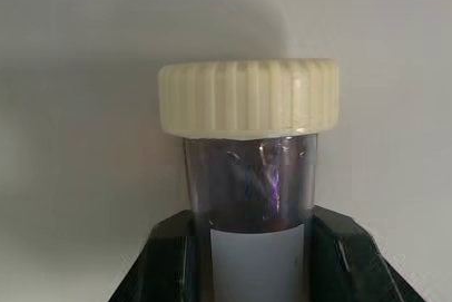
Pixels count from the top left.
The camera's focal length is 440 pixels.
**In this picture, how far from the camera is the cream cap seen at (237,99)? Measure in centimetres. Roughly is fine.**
~7 centimetres.

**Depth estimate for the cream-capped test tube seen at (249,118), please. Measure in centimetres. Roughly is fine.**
~7 centimetres.

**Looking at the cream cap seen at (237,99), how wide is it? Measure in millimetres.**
~13 millimetres.

